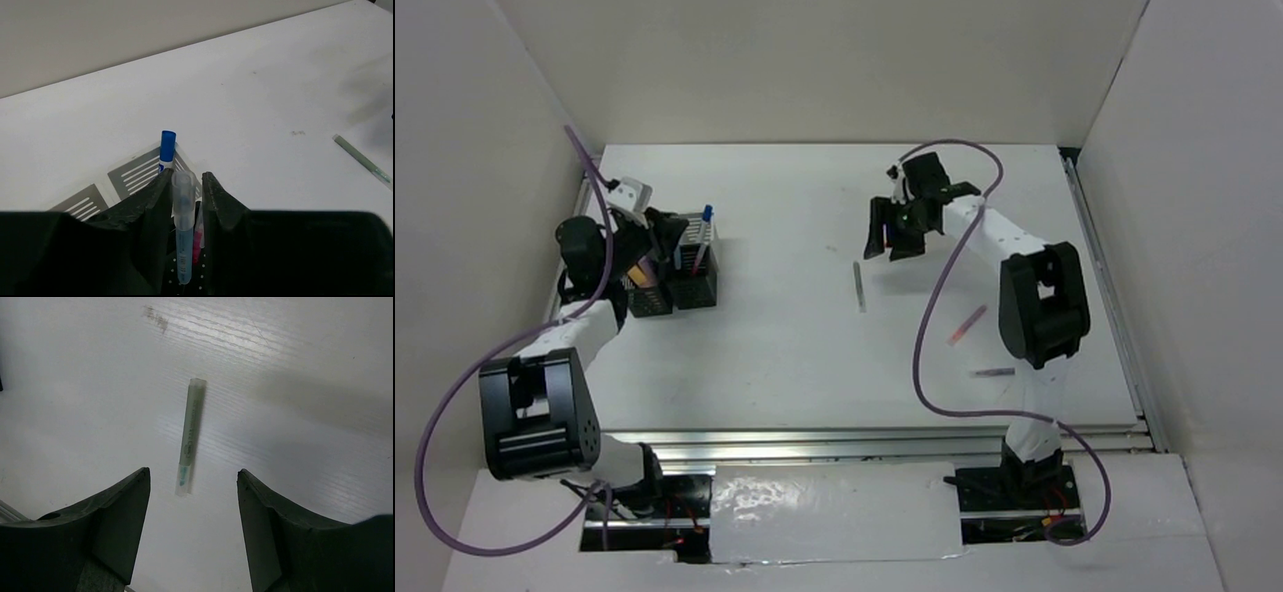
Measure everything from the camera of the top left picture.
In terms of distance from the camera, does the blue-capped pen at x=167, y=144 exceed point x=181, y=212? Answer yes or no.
yes
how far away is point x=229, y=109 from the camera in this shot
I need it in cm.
44.5 cm
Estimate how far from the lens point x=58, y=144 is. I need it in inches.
15.1 in
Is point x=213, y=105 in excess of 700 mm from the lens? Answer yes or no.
no
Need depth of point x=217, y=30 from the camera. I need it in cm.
56.0 cm
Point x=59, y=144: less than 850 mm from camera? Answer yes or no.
yes
